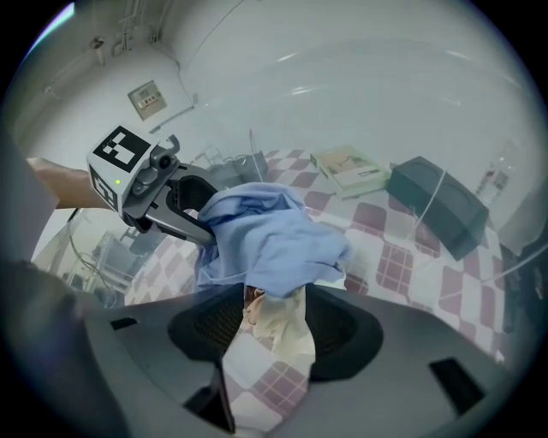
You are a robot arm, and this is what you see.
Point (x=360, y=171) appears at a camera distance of 300 mm.
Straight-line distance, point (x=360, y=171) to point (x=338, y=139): 383 mm.
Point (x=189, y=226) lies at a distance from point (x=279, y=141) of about 767 mm.
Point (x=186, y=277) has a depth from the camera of 291 mm.
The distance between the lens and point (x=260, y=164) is 436 mm.
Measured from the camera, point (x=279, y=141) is 707 mm away.
